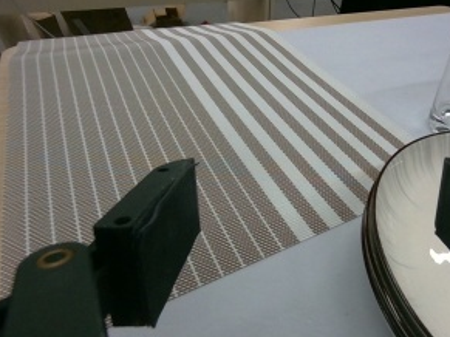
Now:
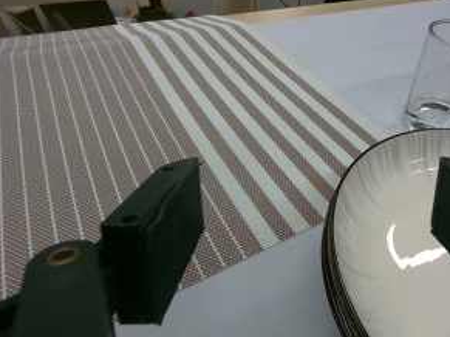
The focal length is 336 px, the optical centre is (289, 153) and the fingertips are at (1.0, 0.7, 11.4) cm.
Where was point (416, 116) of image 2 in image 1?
[441, 121]
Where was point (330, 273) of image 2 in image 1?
[375, 261]
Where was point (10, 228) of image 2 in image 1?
[34, 223]
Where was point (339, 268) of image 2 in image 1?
[384, 257]
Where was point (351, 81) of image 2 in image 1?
[376, 87]
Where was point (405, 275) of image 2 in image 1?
[443, 269]
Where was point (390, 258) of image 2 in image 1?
[427, 253]
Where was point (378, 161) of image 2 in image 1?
[411, 160]
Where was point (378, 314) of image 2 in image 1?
[421, 301]
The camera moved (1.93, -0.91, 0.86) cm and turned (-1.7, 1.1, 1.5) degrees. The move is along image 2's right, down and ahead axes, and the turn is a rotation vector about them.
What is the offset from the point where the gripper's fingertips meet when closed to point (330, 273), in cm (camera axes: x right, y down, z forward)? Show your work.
In image 1: (375, 261)
Lens distortion: small
Corrected for the turn = (375, 261) rotated by (1.7, -1.1, -1.5) degrees = (370, 247)
Parallax in x = 370 - 330 = 40 px
Pixels from centre = 370 - 289 = 81 px
Depth = (focal length * move right - pixels from centre * move ahead) / parallax = (336 * 1.93 - 81 * 0.86) / 40 = (648.48 - 69.66) / 40 = 578.82 / 40 = 14.5 cm
Right of the camera = (x - centre x) * depth / focal length = (330 - 289) * 14.5 / 336 = 1.8 cm
Down from the camera = (y - centre y) * depth / focal length = (273 - 153) * 14.5 / 336 = 5.2 cm
From the fingertips = (right, down, depth) - fingertips = (1.8, 5.2, 14.5) - (1.0, 0.7, 11.4) = (0.8, 4.5, 3.1) cm
Between the fingers? no
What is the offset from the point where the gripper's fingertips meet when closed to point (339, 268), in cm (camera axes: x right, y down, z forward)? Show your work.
In image 1: (384, 257)
Lens distortion: small
Corrected for the turn = (384, 257) rotated by (1.7, -1.1, -1.5) degrees = (379, 243)
Parallax in x = 379 - 339 = 40 px
Pixels from centre = 379 - 289 = 90 px
Depth = (focal length * move right - pixels from centre * move ahead) / parallax = (336 * 1.93 - 90 * 0.86) / 40 = (648.48 - 77.4) / 40 = 571.08 / 40 = 14.3 cm
Right of the camera = (x - centre x) * depth / focal length = (339 - 289) * 14.3 / 336 = 2.1 cm
Down from the camera = (y - centre y) * depth / focal length = (268 - 153) * 14.3 / 336 = 4.9 cm
From the fingertips = (right, down, depth) - fingertips = (2.1, 4.9, 14.3) - (1.0, 0.7, 11.4) = (1.1, 4.2, 2.9) cm
Between the fingers? no
